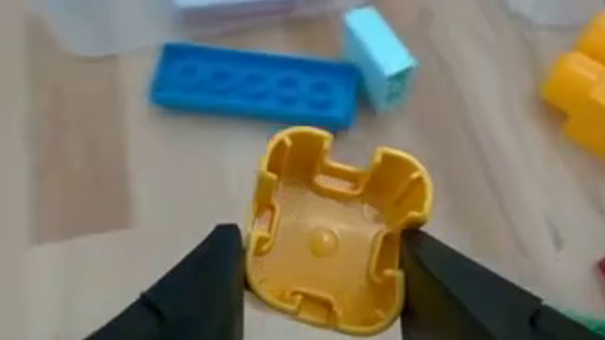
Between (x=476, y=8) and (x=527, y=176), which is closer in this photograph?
(x=527, y=176)

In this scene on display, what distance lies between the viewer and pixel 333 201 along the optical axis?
0.383ft

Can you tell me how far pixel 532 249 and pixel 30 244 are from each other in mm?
222

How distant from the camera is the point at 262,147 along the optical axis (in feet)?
0.932

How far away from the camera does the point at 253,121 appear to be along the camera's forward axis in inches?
11.42

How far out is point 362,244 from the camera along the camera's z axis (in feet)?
0.369

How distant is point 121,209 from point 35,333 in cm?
6.3

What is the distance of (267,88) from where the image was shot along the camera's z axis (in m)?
0.286

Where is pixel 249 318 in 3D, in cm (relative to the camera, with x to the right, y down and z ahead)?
(-2.2, 6.2, 24.9)

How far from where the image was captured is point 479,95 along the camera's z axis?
0.990 feet

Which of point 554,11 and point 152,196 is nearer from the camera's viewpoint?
point 152,196

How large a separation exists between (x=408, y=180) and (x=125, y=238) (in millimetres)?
182

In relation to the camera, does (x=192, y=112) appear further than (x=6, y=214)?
Yes

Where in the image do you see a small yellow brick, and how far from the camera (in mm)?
[326,244], 112 mm

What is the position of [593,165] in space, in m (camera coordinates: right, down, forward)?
(0.136, -0.002, 0.287)

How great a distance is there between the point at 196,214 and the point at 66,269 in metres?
0.061

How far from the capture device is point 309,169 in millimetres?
117

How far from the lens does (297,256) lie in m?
0.110

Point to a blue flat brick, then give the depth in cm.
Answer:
(253, 88), 28.8 cm
